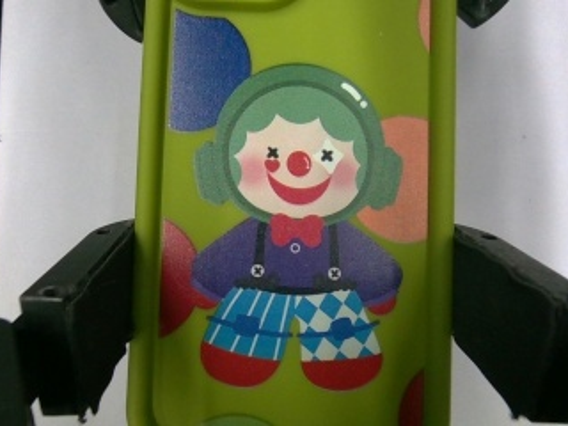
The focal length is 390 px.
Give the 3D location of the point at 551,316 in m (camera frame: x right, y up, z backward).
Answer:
(0.039, -0.015, -0.060)

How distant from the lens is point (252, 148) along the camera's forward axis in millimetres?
78

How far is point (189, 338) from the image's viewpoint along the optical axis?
0.08 metres

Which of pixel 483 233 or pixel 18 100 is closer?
pixel 483 233

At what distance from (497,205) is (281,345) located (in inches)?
6.13

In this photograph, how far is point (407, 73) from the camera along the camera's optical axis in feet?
0.27

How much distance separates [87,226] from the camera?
6.83 inches

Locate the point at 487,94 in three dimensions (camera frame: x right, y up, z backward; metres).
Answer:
(0.099, 0.058, -0.198)

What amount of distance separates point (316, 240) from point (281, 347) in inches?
0.88

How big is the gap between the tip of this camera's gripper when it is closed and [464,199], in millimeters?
116

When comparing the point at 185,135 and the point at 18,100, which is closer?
the point at 185,135

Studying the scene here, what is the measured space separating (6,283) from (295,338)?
0.523 ft

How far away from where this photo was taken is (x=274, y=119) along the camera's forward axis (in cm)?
7.9

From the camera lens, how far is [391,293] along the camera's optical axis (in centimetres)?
7.9

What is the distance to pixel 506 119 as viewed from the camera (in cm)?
19.7

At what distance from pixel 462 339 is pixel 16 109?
20.7 centimetres

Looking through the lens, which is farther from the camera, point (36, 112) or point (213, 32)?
point (36, 112)

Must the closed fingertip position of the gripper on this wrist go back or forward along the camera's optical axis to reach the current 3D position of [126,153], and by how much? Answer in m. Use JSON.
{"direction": "forward", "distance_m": 0.066}

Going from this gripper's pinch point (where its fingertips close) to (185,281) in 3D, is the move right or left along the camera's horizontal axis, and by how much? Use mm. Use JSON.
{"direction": "left", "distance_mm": 19}

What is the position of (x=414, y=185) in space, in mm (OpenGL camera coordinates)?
(26, 6, -80)

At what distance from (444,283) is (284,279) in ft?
0.10

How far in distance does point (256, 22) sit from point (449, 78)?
41mm

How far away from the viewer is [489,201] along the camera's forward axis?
0.627 feet

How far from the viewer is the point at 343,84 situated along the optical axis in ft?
0.26

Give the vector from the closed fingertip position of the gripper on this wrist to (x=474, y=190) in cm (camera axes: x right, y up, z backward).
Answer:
(9.1, 1.7, -7.8)
